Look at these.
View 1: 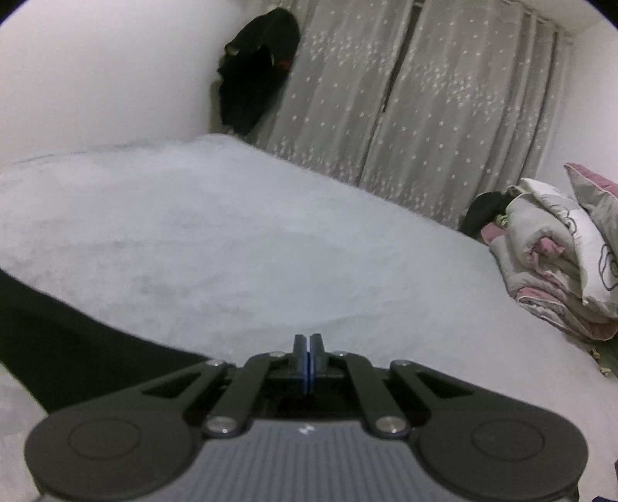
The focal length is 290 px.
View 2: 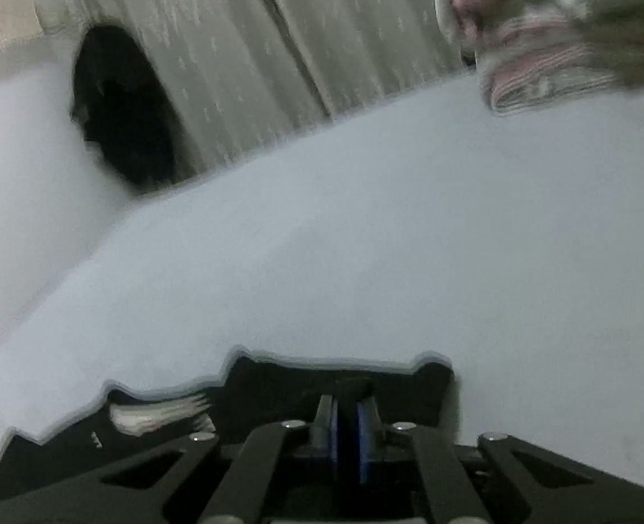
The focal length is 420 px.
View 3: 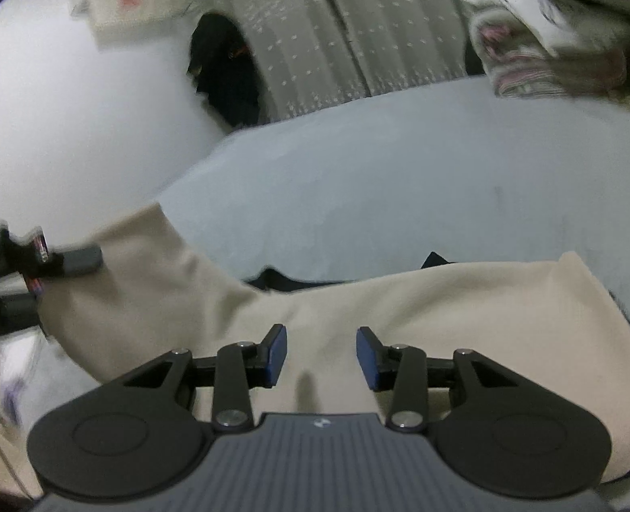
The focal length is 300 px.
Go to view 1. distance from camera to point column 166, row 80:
143.5 cm.
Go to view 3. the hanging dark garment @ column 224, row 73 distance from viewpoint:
208.7 cm.
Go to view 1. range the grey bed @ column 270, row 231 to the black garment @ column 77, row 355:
42.3 cm.
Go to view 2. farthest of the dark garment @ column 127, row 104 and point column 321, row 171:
The dark garment @ column 127, row 104.
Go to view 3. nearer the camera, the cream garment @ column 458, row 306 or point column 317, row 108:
The cream garment @ column 458, row 306.
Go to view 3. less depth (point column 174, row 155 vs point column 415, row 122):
Point column 415, row 122.
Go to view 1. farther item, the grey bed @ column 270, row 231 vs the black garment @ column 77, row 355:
The grey bed.
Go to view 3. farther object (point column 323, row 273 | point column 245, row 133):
Point column 245, row 133.
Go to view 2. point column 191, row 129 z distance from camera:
242.6 cm.
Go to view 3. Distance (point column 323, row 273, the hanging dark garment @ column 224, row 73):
249.9 cm.
